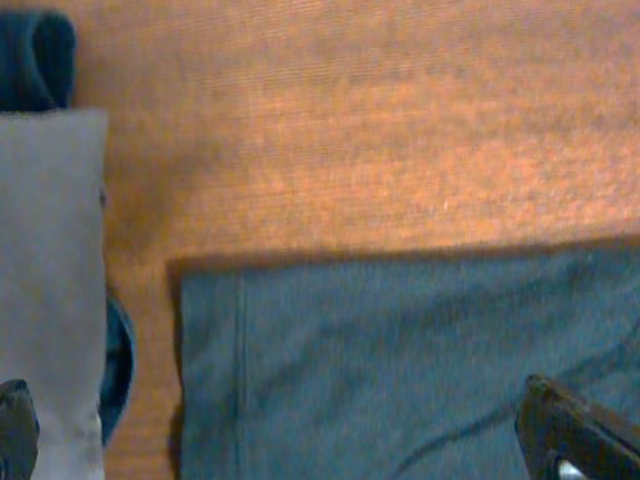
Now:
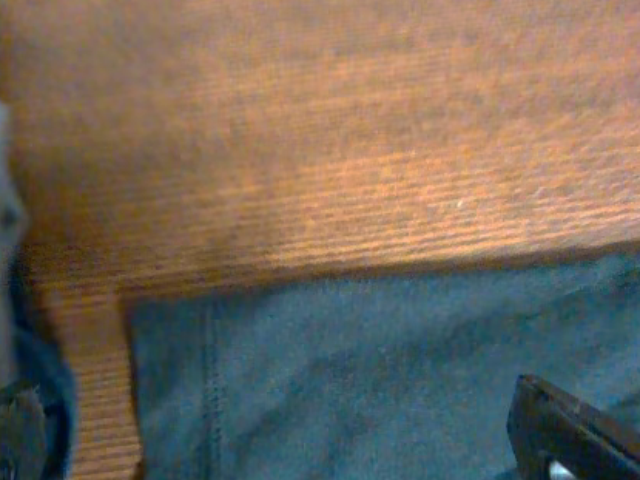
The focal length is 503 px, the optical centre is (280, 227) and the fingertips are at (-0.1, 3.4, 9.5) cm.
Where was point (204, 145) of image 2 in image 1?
[242, 151]
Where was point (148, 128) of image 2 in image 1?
[197, 135]
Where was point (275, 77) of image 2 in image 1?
[301, 99]
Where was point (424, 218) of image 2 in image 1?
[417, 214]
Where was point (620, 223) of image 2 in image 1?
[574, 226]
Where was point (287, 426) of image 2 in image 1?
[300, 377]
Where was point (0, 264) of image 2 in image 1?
[99, 242]
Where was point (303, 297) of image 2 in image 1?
[317, 275]
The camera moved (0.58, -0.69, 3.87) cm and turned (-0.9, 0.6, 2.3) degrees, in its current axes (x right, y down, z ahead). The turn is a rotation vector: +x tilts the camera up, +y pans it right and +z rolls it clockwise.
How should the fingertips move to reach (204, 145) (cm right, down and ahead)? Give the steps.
Same point in image 1: (242, 151)
Lens distortion: small
With the camera's turn undone = (242, 151) rotated by (0.9, -0.6, -2.3) degrees = (233, 145)
Shift in x = 233 - 204 = 29 px
Pixels from centre = 233 - 280 = -47 px
Depth = (focal length × move right - pixels from centre × move ahead) / shift = (503 × 0.58 - (-47) × 3.87) / 29 = (291.74 - (-181.89)) / 29 = 473.63 / 29 = 16.3 cm
Right of the camera = (x - centre x) × depth / focal length = (204 - 280) × 16.3 / 503 = -2.5 cm
Down from the camera = (y - centre y) × depth / focal length = (145 - 227) × 16.3 / 503 = -2.7 cm
Offset = (right, down, depth) - fingertips = (-2.5, -2.7, 16.3) - (-0.1, 3.4, 9.5) = (-2.4, -6.1, 6.8) cm
Between the fingers? no
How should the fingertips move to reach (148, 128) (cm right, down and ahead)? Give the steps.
Same point in image 1: (197, 135)
Lens distortion: small
With the camera's turn undone = (197, 135) rotated by (0.9, -0.6, -2.3) degrees = (188, 130)
Shift in x = 188 - 148 = 40 px
Pixels from centre = 188 - 280 = -92 px
Depth = (focal length × move right - pixels from centre × move ahead) / shift = (503 × 0.58 - (-92) × 3.87) / 40 = (291.74 - (-356.04)) / 40 = 647.78 / 40 = 16.2 cm
Right of the camera = (x - centre x) × depth / focal length = (148 - 280) × 16.2 / 503 = -4.3 cm
Down from the camera = (y - centre y) × depth / focal length = (128 - 227) × 16.2 / 503 = -3.2 cm
Offset = (right, down, depth) - fingertips = (-4.3, -3.2, 16.2) - (-0.1, 3.4, 9.5) = (-4.2, -6.6, 6.7) cm
Between the fingers? no
